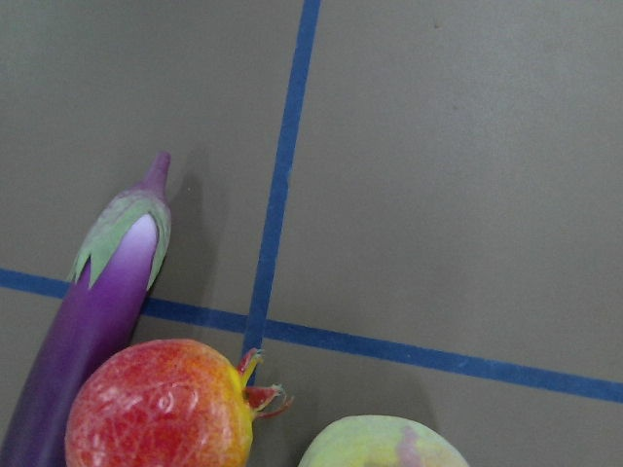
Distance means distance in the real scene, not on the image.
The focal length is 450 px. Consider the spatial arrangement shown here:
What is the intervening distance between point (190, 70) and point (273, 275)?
13.0 centimetres

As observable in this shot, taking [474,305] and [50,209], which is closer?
[474,305]

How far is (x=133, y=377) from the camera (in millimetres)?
175

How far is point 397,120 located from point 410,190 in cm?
4.1

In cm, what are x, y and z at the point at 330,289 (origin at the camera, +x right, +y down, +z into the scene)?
(1.0, 3.1, 23.8)

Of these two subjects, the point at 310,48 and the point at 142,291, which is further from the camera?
the point at 310,48

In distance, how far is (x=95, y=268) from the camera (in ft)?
0.69

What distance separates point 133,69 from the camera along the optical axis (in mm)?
264

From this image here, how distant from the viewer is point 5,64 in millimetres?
270

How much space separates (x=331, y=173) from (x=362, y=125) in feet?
0.11

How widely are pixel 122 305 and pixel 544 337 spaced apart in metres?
0.21

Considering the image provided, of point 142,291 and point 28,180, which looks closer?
point 142,291

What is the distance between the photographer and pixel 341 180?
247mm

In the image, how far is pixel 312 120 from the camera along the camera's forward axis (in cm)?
25.3

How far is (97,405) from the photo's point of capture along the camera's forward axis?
16.9 cm

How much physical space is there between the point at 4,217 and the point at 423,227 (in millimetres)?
236

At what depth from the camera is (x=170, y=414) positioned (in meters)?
0.17

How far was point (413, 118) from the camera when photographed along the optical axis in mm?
250

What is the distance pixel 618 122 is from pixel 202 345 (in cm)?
24.7

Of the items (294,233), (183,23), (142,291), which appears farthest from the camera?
(183,23)

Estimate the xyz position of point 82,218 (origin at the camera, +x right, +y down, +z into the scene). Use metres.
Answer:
(-0.129, -0.008, 0.253)

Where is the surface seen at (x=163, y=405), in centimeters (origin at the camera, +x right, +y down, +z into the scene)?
(-5.6, 6.5, 16.9)

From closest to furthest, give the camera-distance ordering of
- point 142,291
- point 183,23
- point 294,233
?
1. point 142,291
2. point 294,233
3. point 183,23
